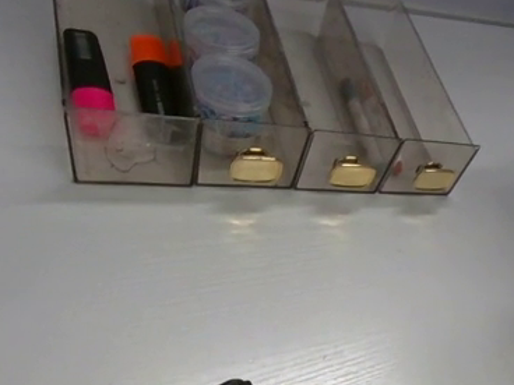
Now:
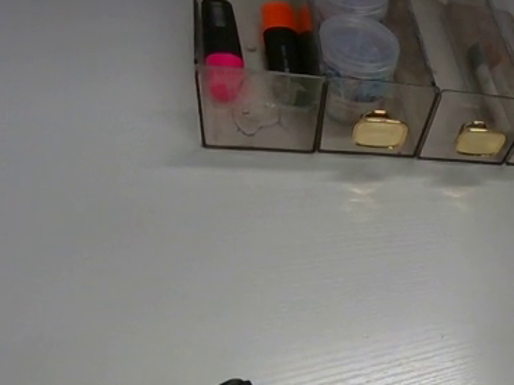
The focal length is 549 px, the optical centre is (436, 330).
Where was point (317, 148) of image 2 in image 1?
[195, 182]
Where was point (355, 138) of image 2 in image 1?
[232, 174]
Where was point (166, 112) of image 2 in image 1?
[31, 146]
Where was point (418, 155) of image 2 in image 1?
[295, 186]
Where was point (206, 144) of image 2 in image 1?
[77, 179]
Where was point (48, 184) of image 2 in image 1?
out of view
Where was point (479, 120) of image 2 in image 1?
[351, 155]
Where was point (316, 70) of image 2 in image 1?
[190, 109]
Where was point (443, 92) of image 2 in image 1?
[315, 132]
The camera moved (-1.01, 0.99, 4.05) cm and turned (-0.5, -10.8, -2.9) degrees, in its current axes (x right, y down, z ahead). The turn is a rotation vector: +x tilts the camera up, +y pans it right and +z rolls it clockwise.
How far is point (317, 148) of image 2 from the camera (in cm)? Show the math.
Match in image 1: (195, 182)
Lens distortion: small
Corrected for the turn = (195, 182) rotated by (0.5, 10.8, 2.9) degrees = (317, 177)
Parallax in y = 177 − 148 = 29 px
Pixels from centre = 177 − 330 = -153 px
Depth = (focal length × move down − pixels from centre × move ahead) / parallax = (549 × 0.99 − (-153) × 4.05) / 29 = (543.51 − (-619.65)) / 29 = 1163.16 / 29 = 40.1 cm
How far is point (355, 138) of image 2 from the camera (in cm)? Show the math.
Match in image 1: (232, 174)
Lens distortion: small
Corrected for the turn = (232, 174) rotated by (0.5, 10.8, 2.9) degrees = (351, 169)
Parallax in y = 169 − 138 = 31 px
Pixels from centre = 169 − 330 = -161 px
Depth = (focal length × move down − pixels from centre × move ahead) / parallax = (549 × 0.99 − (-161) × 4.05) / 31 = (543.51 − (-652.05)) / 31 = 1195.56 / 31 = 38.6 cm
